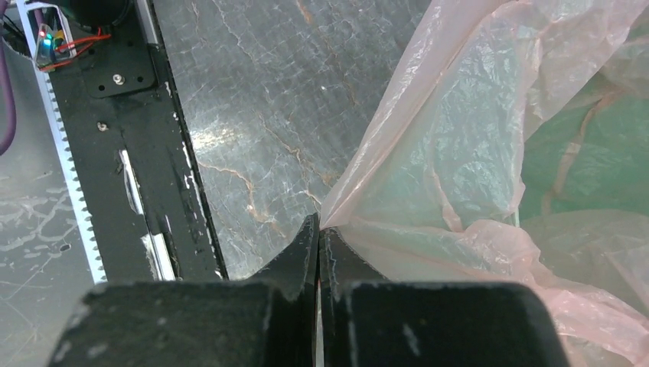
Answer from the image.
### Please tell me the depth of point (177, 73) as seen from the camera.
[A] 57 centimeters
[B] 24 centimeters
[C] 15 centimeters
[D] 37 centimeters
D

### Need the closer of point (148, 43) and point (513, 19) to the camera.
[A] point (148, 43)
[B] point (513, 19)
B

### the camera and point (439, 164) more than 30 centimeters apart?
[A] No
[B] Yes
A

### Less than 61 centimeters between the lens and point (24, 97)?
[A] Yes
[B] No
A

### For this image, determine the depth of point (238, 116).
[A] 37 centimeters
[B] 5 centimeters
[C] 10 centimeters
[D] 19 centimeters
A

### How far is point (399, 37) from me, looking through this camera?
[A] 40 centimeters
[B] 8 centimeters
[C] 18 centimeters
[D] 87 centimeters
A

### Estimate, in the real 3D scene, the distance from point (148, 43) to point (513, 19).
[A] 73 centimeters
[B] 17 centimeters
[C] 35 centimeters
C

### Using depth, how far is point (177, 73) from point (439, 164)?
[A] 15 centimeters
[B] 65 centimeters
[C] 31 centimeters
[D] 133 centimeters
C

